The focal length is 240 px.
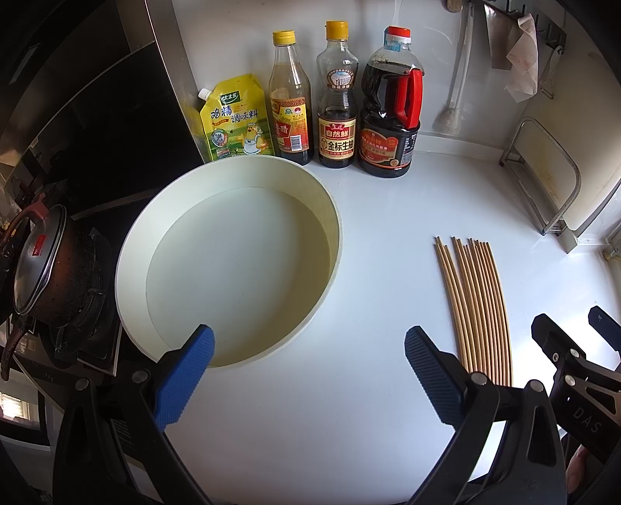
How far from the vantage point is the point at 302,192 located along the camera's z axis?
1.041 ft

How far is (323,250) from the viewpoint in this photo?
0.951 feet

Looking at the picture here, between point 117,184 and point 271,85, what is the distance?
0.397 m

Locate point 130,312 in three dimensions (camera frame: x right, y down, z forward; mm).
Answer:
(-215, 63, 221)

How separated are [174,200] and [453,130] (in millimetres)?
532

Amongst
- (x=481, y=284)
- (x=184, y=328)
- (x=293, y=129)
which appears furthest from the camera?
(x=293, y=129)

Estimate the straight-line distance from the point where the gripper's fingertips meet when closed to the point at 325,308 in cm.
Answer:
15.1

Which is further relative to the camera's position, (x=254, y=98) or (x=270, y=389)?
(x=254, y=98)

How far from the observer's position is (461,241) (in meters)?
0.313

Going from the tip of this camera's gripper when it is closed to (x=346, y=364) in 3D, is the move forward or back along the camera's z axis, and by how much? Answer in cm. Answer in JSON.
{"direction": "forward", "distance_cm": 11.3}

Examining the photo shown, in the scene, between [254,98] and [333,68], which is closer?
[333,68]

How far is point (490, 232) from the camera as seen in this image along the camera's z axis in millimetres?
318

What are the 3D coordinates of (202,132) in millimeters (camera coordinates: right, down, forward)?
(-200, -239, 364)

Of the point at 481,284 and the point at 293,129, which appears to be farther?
the point at 293,129

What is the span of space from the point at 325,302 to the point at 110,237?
0.460m

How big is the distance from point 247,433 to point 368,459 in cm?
13.6

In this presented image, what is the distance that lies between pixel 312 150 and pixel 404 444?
0.463m

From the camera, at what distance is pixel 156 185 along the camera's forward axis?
1.330 feet

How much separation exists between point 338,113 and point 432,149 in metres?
0.243

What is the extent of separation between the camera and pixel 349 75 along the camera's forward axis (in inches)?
9.94

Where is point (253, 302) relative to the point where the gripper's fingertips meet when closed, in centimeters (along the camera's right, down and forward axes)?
(-6.4, 1.3, 13.2)

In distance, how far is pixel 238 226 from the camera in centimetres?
31.9

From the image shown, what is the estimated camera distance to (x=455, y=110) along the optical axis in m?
0.328

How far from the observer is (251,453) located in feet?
0.630

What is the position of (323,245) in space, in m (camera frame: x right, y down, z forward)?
(0.016, -0.019, 0.294)

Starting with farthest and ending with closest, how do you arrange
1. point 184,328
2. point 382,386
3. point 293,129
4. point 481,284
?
1. point 293,129
2. point 481,284
3. point 184,328
4. point 382,386

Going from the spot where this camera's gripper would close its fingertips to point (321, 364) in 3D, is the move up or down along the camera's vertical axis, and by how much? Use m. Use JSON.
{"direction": "down", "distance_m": 0.080}
